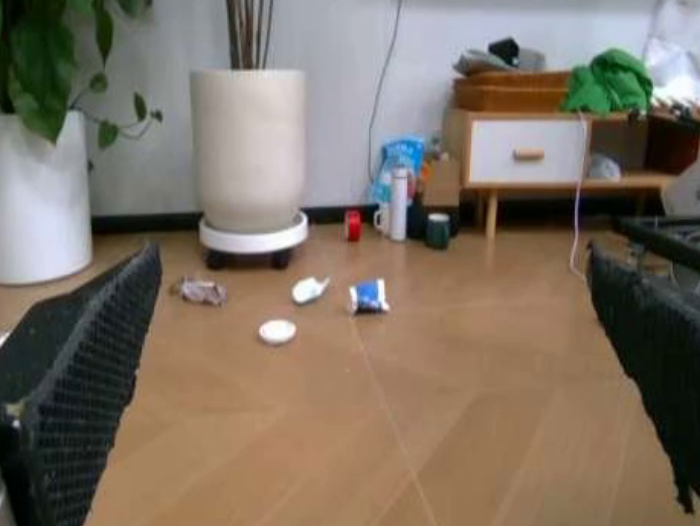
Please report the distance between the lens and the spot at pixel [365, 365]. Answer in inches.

44.9 inches.

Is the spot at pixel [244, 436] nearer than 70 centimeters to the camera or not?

Nope.

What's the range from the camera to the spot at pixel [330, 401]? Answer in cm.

100.8 centimeters.

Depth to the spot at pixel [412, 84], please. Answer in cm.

211.5 centimeters.

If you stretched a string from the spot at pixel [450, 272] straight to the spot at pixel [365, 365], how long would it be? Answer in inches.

24.5 inches.

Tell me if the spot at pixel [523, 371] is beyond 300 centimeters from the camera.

Nope.

